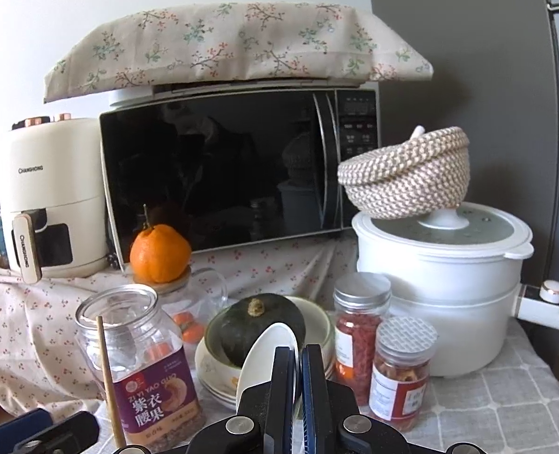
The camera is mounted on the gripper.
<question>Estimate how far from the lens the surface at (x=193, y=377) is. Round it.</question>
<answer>0.42 meters</answer>
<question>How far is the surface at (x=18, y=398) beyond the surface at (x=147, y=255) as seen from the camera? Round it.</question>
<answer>0.07 meters</answer>
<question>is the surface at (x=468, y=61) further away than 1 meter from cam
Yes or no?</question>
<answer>No</answer>
